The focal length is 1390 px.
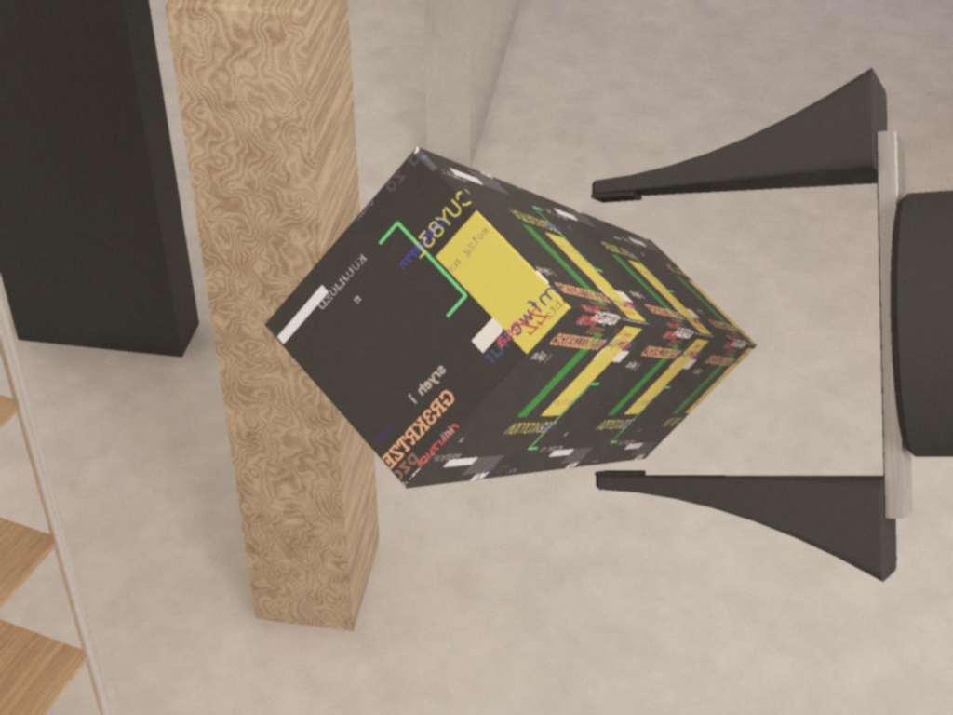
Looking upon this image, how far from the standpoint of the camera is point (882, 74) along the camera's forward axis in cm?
285.9

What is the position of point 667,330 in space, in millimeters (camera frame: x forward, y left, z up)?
(432, -59, 8)

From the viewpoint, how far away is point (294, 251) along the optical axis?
136.9 cm

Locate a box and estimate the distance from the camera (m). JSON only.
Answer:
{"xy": [501, 330], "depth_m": 0.353}

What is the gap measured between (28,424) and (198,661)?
2.170 feet

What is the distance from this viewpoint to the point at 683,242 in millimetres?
2390

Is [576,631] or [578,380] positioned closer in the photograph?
[578,380]

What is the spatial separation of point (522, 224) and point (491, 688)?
4.442ft

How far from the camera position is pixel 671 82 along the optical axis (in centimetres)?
282.8

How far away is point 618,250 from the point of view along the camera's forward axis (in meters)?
0.480

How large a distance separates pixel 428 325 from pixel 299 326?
39mm

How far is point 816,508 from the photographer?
1.364ft

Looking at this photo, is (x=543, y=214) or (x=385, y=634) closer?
(x=543, y=214)

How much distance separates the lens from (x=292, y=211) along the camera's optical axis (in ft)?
4.393

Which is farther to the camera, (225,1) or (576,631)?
(576,631)

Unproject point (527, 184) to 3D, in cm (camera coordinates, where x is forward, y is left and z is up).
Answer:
(252.9, -9.2, 31.4)

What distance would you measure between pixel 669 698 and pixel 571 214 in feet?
4.232

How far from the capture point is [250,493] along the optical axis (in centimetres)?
160.1
